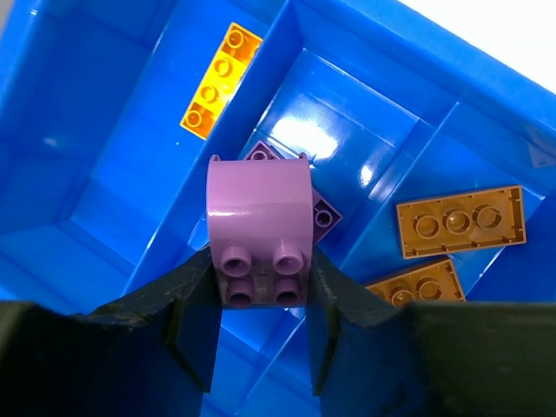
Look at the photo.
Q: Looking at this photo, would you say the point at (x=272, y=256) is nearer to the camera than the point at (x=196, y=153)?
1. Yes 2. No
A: 1.
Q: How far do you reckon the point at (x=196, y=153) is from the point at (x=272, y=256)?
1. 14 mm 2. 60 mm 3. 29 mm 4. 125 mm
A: 4.
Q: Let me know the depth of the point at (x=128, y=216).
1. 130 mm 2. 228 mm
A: 2.
